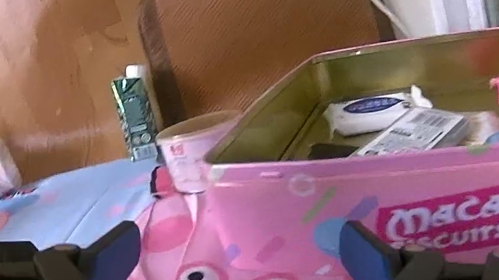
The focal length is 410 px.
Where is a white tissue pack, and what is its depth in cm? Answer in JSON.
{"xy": [373, 111], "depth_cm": 37.5}
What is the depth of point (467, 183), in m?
0.15
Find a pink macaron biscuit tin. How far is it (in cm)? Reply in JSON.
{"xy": [467, 195], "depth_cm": 15.6}
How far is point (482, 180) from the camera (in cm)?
15.1
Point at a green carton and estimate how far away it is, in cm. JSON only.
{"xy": [136, 113], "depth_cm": 54.0}
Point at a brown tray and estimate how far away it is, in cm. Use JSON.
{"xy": [258, 37], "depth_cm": 56.8}
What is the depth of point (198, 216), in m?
0.29
